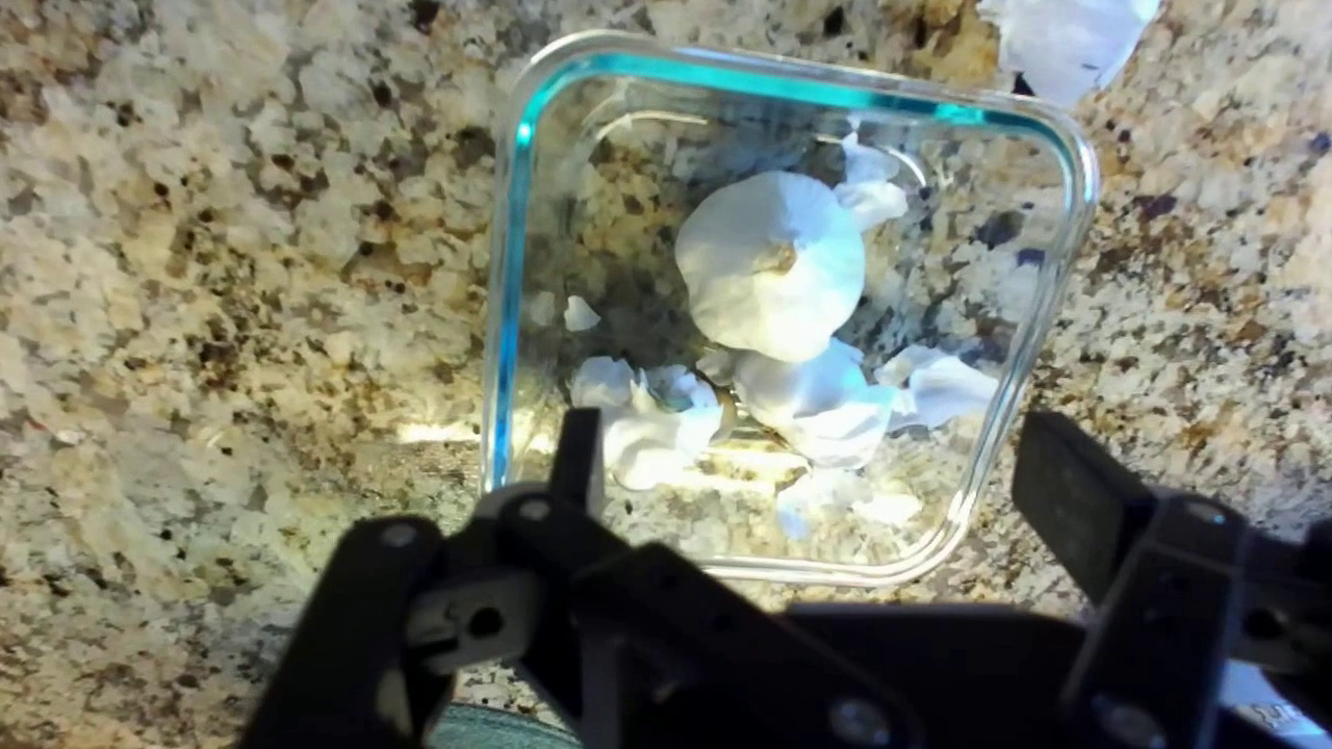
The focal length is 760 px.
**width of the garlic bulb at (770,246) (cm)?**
5.8

